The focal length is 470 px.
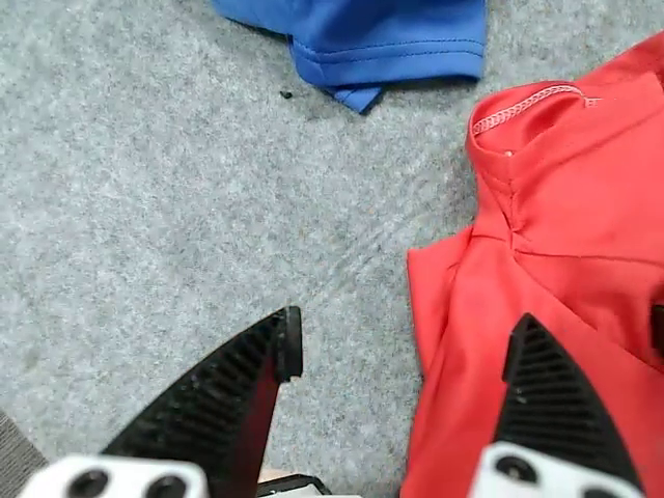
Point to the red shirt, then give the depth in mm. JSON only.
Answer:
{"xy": [560, 229], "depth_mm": 227}

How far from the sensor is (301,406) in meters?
0.231

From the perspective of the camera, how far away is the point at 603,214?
0.738 ft

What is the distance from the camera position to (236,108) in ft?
0.795

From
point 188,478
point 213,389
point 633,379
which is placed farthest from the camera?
point 633,379

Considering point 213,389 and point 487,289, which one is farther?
point 487,289

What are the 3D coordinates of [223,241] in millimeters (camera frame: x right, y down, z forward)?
(-48, -1, 240)

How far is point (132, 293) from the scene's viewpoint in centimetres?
24.2

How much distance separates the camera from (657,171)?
225mm

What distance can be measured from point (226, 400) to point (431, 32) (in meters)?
0.211

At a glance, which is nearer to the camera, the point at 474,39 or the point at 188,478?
the point at 188,478

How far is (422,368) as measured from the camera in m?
0.227

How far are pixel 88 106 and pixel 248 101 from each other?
8.5 cm

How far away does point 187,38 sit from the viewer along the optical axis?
24.7 cm

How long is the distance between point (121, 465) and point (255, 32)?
0.223 metres

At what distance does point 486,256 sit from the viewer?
0.223 m

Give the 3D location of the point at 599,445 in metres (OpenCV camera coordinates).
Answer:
(0.047, 0.034, 0.079)

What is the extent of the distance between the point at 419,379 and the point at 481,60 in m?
0.161
